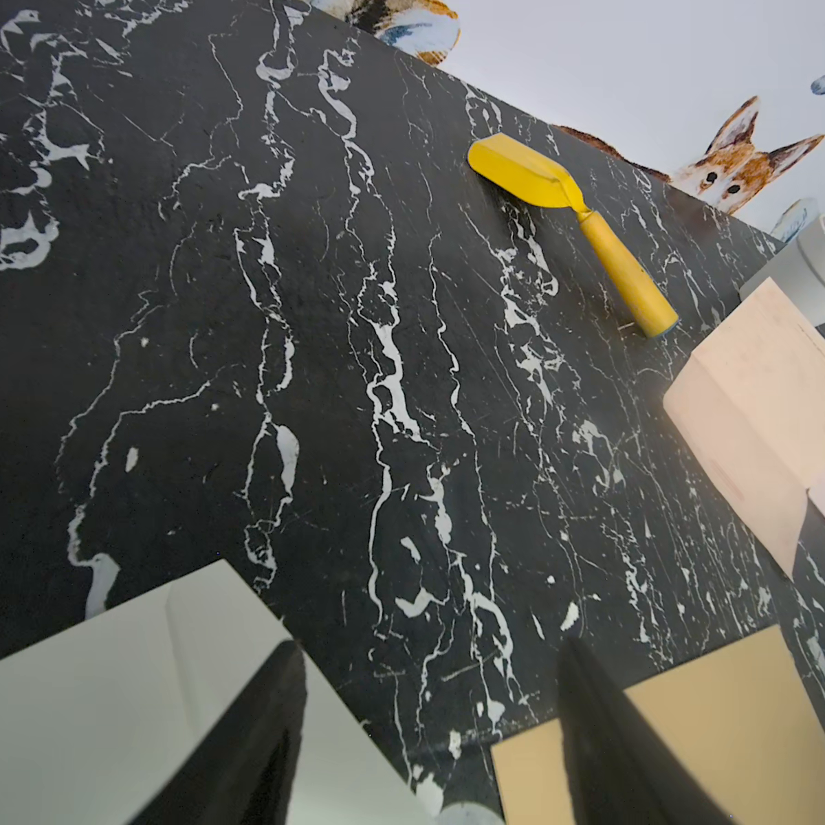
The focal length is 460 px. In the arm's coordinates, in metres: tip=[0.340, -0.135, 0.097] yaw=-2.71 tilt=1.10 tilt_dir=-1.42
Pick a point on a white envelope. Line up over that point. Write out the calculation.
White envelope: pixel (65, 731)
Where the gripper would land: (319, 682)
Gap right in the image ≈ -0.067 m
Gap up in the image ≈ -0.012 m
Image right, in the arm's axes = (cos(yaw), sin(yaw)) = (cos(-2.71), sin(-2.71)) = (-0.908, -0.418)
Image up, in the arm's axes = (-sin(yaw), cos(yaw)) = (0.418, -0.908)
Move = gap right · image right + gap up · image up = -0.067 · (-0.908, -0.418) + (-0.012) · (0.418, -0.908) = (0.056, 0.039) m
Goal = tip + move = (0.340, -0.135) + (0.056, 0.039) = (0.396, -0.096) m
Length of the move = √(0.056² + 0.039²) = 0.068 m
Already lined up (within 0.02 m)? 0.068 ≥ 0.02, so no
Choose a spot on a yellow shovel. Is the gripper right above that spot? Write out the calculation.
Yellow shovel: pixel (500, 159)
Where the gripper would land: (319, 682)
Gap right in the image ≈ 0.088 m
Gap up in the image ≈ 0.316 m
Image right, in the arm's axes = (cos(yaw), sin(yaw)) = (cos(-2.71), sin(-2.71)) = (-0.908, -0.418)
Image up, in the arm's axes = (-sin(yaw), cos(yaw)) = (0.418, -0.908)
Move = gap right · image right + gap up · image up = 0.088 · (-0.908, -0.418) + 0.316 · (0.418, -0.908) = (0.052, -0.324) m
Goal = tip + move = (0.340, -0.135) + (0.052, -0.324) = (0.392, -0.459) m
Length of the move = √(0.052² + (-0.324)²) = 0.328 m
Lined up (within 0.02 m)? 0.328 ≥ 0.02, so no
